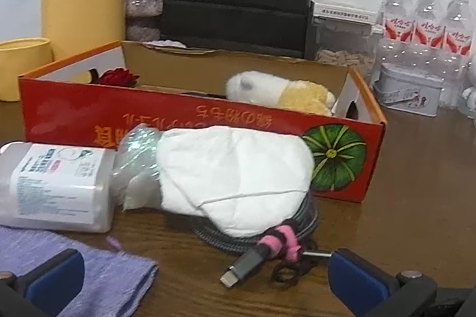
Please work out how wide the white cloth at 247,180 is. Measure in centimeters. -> roughly 9.8 centimeters
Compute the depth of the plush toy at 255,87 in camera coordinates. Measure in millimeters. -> roughly 403 millimeters
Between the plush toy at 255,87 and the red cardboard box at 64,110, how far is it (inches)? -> roughly 7.8 inches
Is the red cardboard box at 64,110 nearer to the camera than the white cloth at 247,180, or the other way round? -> the white cloth
